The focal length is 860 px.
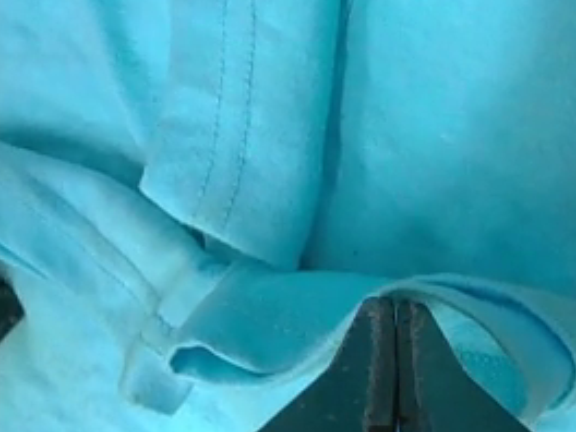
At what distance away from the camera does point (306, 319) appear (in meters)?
0.169

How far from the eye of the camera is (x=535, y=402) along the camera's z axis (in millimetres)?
142

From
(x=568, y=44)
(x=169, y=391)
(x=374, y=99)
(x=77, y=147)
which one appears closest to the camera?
(x=568, y=44)

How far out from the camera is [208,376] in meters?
0.176

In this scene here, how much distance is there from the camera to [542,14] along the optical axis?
0.489 ft

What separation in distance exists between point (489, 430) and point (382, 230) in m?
0.093

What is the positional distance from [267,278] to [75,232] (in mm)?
69

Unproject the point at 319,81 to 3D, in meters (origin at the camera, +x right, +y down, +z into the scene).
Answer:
(0.007, -0.027, 0.173)

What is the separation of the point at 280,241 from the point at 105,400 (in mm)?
110

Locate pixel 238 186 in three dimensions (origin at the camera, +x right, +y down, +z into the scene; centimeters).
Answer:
(-0.9, -0.6, 17.7)

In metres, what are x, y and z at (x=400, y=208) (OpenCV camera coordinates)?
(0.023, -0.002, 0.174)

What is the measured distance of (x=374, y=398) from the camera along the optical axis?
9.8 cm

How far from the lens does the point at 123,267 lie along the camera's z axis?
217mm

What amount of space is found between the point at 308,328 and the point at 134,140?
0.285ft

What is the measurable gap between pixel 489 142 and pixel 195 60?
0.206ft

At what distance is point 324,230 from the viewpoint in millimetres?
185

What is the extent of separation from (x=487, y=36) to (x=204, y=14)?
59 millimetres

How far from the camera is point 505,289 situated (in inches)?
5.66

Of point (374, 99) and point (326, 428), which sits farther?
point (374, 99)

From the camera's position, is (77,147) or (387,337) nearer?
(387,337)

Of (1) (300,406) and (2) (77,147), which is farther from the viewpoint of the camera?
(2) (77,147)

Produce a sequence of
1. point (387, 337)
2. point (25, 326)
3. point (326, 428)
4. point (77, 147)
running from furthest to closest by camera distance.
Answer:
point (25, 326)
point (77, 147)
point (387, 337)
point (326, 428)

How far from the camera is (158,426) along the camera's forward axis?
0.251 metres
